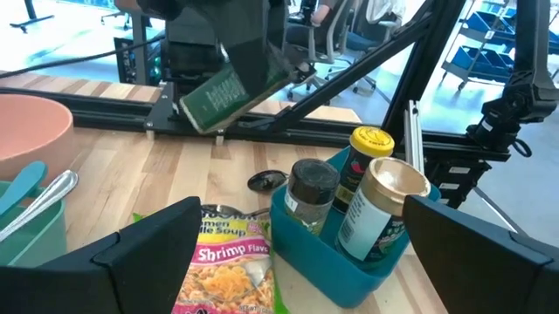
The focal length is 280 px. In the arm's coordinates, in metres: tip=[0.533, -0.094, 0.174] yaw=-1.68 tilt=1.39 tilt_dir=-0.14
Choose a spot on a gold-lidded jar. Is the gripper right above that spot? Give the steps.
Gold-lidded jar: at (383, 208)
Going straight down, the gripper lands: below the picture
Offset right in the picture ~ 0.094 m
Offset up in the picture ~ 0.112 m
Picture right, in the arm's axes = (cos(yaw), sin(yaw)) = (cos(-1.68), sin(-1.68)) = (-0.109, -0.994)
Picture up, in the arm's axes = (-sin(yaw), cos(yaw)) = (0.994, -0.109)
Move = offset right * picture right + offset up * picture up = 0.094 * (-0.109, -0.994) + 0.112 * (0.994, -0.109) = (0.101, -0.106) m
Goal = tip + move = (0.533, -0.094) + (0.101, -0.106) = (0.634, -0.200) m
Distance to move = sqrt(0.101**2 + (-0.106)**2) = 0.146 m
Lined up (within 0.02 m)? 0.146 >= 0.02, so no
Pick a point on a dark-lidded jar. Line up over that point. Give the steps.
Dark-lidded jar: at (312, 194)
Going straight down, the gripper lands: below the picture
Offset right in the picture ~ 0.029 m
Offset up in the picture ~ 0.112 m
Picture right, in the arm's axes = (cos(yaw), sin(yaw)) = (cos(-1.68), sin(-1.68)) = (-0.109, -0.994)
Picture up, in the arm's axes = (-sin(yaw), cos(yaw)) = (0.994, -0.109)
Move = offset right * picture right + offset up * picture up = 0.029 * (-0.109, -0.994) + 0.112 * (0.994, -0.109) = (0.108, -0.041) m
Goal = tip + move = (0.533, -0.094) + (0.108, -0.041) = (0.641, -0.135) m
Distance to move = sqrt(0.108**2 + (-0.041)**2) = 0.116 m
Lined up to begin with (within 0.02 m)? 0.116 >= 0.02, so no
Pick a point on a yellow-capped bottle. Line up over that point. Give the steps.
Yellow-capped bottle: at (369, 146)
Going straight down, the gripper lands: below the picture
Offset right in the picture ~ 0.098 m
Offset up in the picture ~ 0.194 m
Picture right, in the arm's axes = (cos(yaw), sin(yaw)) = (cos(-1.68), sin(-1.68)) = (-0.109, -0.994)
Picture up, in the arm's axes = (-sin(yaw), cos(yaw)) = (0.994, -0.109)
Move = offset right * picture right + offset up * picture up = 0.098 * (-0.109, -0.994) + 0.194 * (0.994, -0.109) = (0.182, -0.119) m
Goal = tip + move = (0.533, -0.094) + (0.182, -0.119) = (0.715, -0.213) m
Distance to move = sqrt(0.182**2 + (-0.119)**2) = 0.217 m
Lined up to begin with (within 0.02 m)? 0.217 >= 0.02, so no
